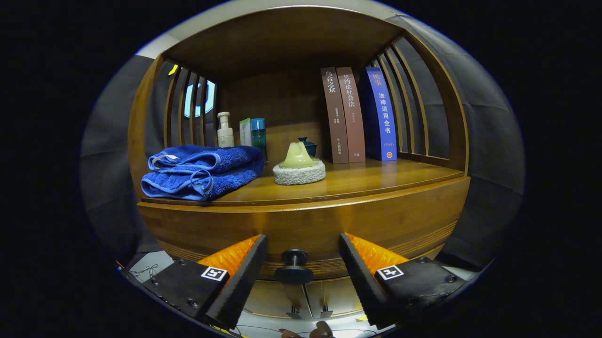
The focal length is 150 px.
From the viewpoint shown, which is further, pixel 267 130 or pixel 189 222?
pixel 267 130

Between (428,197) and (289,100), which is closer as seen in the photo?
(428,197)

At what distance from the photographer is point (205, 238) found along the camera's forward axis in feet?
0.42

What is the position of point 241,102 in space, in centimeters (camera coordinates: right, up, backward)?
(-21.7, 28.6, -43.9)

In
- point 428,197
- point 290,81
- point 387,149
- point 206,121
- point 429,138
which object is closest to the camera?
point 428,197

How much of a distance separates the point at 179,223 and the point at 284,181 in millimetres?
149

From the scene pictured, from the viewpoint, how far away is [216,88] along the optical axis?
0.39m

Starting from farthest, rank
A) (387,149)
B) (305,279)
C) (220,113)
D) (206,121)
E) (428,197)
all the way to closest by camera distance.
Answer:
1. (206,121)
2. (220,113)
3. (387,149)
4. (428,197)
5. (305,279)

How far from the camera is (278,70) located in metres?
0.40

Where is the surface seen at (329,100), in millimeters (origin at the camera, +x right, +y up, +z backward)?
(55, 185, -292)

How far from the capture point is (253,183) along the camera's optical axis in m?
0.21

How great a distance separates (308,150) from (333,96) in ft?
0.52

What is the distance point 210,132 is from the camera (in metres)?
0.40

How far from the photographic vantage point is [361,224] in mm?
127

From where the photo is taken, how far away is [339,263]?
13.2 cm

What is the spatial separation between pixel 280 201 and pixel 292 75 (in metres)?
0.50

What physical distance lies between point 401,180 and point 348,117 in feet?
0.69

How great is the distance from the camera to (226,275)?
6.1 cm

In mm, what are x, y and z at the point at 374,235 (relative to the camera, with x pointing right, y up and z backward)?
(68, -68, -129)

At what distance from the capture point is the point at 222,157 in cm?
17.0

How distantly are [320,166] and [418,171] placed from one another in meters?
0.15

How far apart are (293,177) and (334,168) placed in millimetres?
113

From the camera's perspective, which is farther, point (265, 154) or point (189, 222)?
point (265, 154)
